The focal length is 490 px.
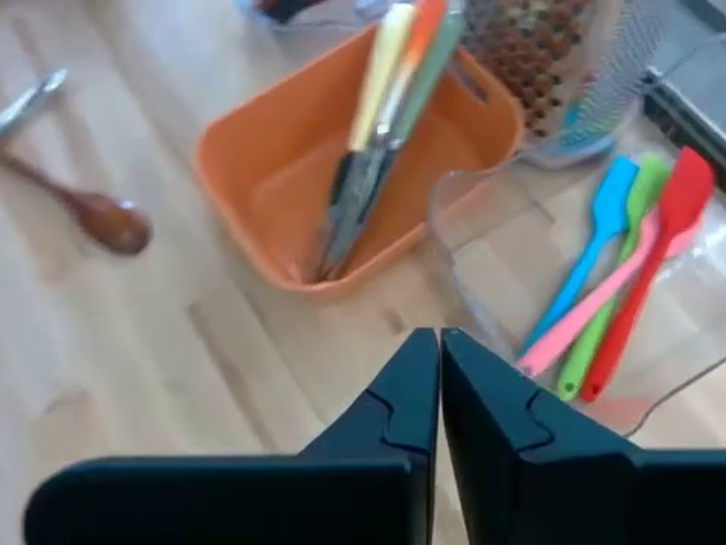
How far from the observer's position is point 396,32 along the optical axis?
34.9 cm

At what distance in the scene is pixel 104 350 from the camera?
387 mm

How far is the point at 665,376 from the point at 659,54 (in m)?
0.247

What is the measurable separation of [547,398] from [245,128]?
33.6cm

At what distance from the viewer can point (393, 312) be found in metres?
0.373

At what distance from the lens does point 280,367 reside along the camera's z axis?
0.369 meters

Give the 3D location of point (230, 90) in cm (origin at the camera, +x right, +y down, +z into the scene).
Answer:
(-11.8, -16.3, 45.5)

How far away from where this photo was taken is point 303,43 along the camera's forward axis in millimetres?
463

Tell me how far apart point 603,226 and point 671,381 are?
122 millimetres

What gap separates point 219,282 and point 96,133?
0.621 feet

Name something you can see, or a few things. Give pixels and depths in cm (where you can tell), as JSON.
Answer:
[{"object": "green spatula", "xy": [594, 337], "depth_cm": 33.8}, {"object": "red spatula", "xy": [658, 248], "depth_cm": 34.8}, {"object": "blue spatula", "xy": [595, 235], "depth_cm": 36.6}, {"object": "clear plastic tub", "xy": [706, 288]}]

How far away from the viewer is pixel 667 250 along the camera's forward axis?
13.78 inches

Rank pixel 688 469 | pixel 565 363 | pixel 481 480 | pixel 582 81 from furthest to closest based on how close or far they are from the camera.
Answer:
pixel 565 363 → pixel 582 81 → pixel 481 480 → pixel 688 469

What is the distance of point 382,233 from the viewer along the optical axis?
0.392 metres

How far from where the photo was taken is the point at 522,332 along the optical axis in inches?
14.07

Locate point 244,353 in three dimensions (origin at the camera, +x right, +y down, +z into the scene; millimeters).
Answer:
(-87, 60, 375)

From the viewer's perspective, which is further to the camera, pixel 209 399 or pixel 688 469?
pixel 209 399

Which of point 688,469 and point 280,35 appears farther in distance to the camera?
point 280,35
